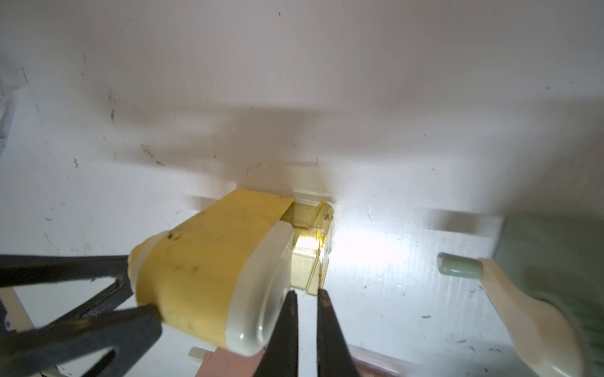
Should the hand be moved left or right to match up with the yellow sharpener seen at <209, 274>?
left

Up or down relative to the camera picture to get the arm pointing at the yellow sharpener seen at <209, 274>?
up

